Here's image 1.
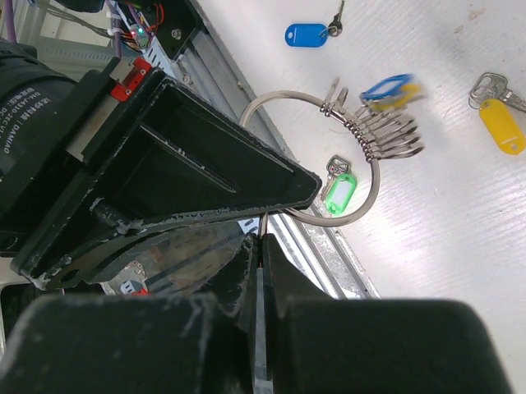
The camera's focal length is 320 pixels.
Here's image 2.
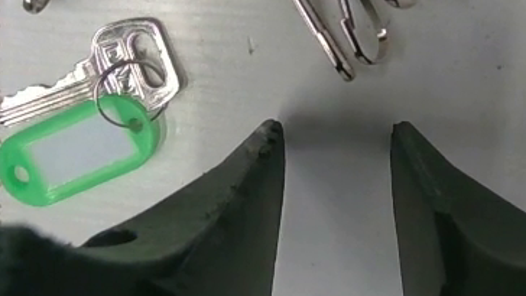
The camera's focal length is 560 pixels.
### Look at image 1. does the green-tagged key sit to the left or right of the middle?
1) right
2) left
1

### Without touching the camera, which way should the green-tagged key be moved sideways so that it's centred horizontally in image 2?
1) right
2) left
1

